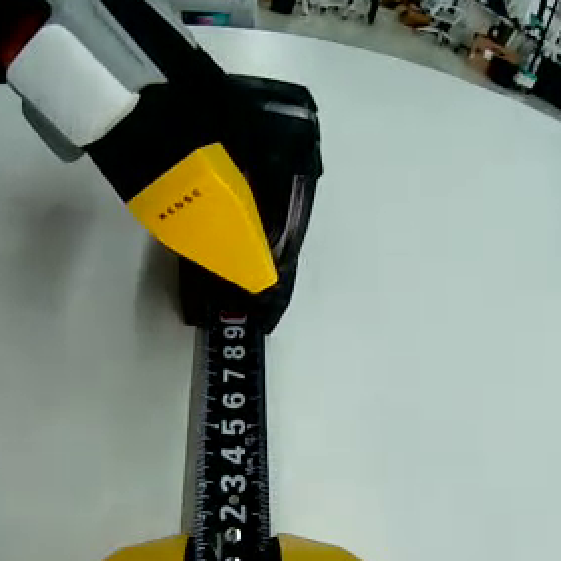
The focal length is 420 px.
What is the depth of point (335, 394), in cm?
16.1
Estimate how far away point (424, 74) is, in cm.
42.6
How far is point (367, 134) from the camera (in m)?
0.287
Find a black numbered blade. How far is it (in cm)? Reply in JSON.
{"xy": [231, 488], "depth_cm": 12.0}
